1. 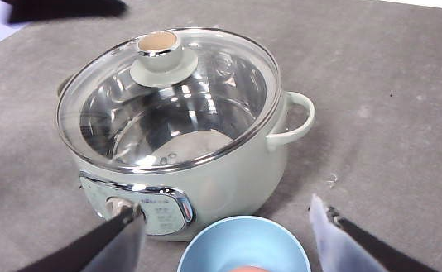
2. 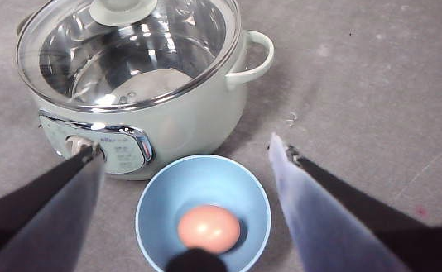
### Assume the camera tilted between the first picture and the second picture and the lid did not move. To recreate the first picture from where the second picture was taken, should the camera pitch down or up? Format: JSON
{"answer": "up"}

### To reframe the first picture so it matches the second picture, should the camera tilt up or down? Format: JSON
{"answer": "down"}

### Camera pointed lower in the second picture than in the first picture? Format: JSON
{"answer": "yes"}

